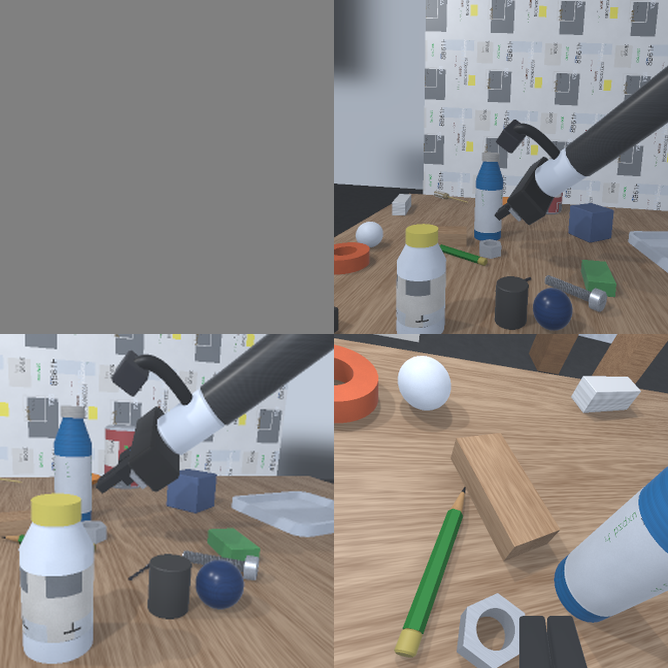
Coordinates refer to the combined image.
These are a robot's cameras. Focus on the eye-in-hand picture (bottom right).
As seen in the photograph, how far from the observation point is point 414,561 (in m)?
0.18

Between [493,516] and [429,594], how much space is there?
6.1 cm

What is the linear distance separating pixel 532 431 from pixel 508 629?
0.18 meters

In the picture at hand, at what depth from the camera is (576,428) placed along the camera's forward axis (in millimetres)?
310

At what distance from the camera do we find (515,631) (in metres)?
0.16

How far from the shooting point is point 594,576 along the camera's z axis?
16.2cm

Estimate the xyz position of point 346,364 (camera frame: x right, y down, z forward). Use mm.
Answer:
(-113, -100, 230)

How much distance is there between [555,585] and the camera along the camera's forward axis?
0.20 meters

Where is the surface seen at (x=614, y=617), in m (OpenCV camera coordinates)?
(0.076, 0.079, 0.199)

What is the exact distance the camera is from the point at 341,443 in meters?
0.21

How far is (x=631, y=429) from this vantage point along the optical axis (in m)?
0.34

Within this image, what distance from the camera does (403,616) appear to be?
0.16m

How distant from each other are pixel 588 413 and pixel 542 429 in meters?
0.08

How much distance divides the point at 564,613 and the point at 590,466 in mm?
145
